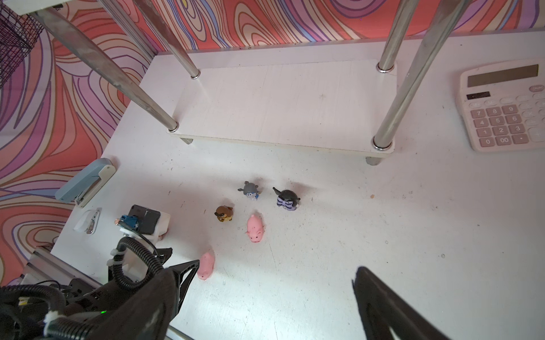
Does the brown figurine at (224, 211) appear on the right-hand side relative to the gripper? No
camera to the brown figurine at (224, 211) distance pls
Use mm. ~401 millimeters
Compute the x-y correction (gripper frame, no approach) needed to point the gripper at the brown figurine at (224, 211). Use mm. Left by 84 millimeters, then down by 165 millimeters
